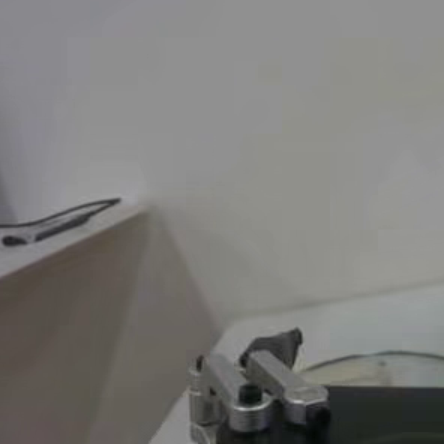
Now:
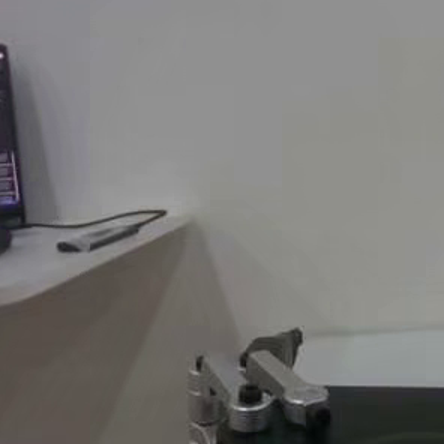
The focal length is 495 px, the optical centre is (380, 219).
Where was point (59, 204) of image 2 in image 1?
[12, 205]
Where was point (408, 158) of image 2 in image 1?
[360, 120]
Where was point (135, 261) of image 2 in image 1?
[98, 255]
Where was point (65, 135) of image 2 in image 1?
[8, 134]
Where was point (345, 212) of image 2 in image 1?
[303, 181]
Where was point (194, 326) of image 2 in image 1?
[166, 313]
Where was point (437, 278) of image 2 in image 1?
[402, 238]
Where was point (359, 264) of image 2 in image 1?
[323, 233]
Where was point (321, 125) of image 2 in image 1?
[268, 96]
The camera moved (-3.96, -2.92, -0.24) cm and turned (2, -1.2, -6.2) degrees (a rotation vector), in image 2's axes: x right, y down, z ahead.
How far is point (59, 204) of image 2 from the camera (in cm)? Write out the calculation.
Same point in image 1: (12, 205)
Lens distortion: too large to triangulate
Depth ≈ 73.5 cm
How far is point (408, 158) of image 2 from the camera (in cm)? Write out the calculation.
Same point in image 1: (360, 120)
Lens distortion: small
With the camera's turn undone = (360, 120) rotated by (-2, 1.2, 6.2) degrees = (380, 137)
Shift in x = 380 - 408 = -28 px
Pixels from centre = 380 - 380 = 0 px
Depth = (focal length * move right - pixels from centre * move ahead) / shift = (495 * (-3.96) - 0 * (-0.24)) / (-28) = (-1960.2 - 0) / (-28) = -1960.2 / (-28) = 70.0 cm
